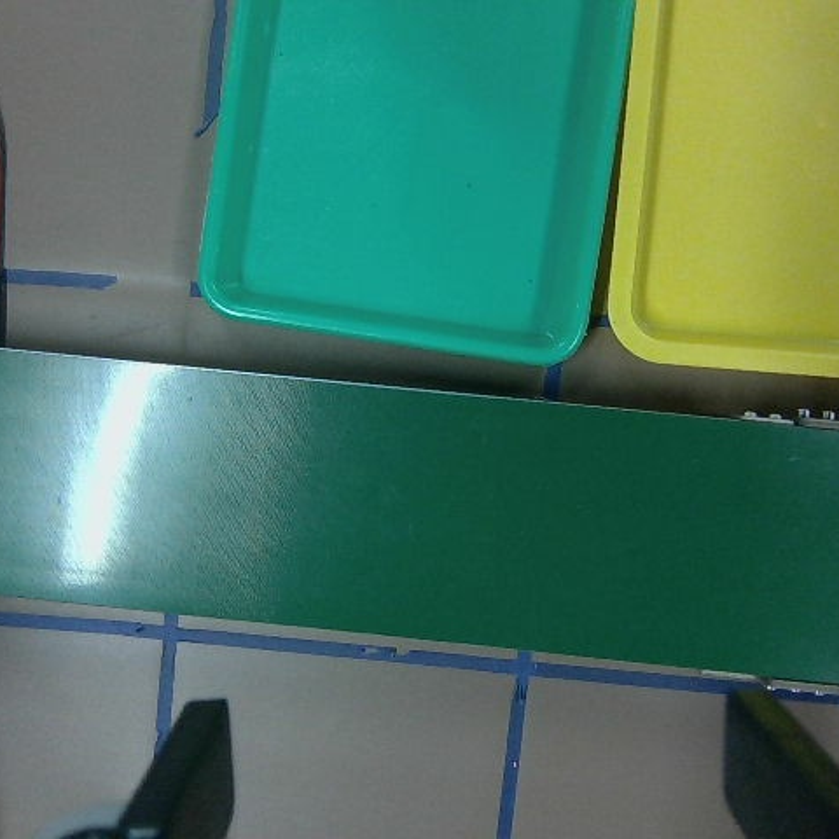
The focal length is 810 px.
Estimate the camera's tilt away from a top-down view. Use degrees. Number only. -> 3
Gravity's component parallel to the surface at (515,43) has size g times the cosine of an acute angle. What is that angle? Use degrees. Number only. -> 90
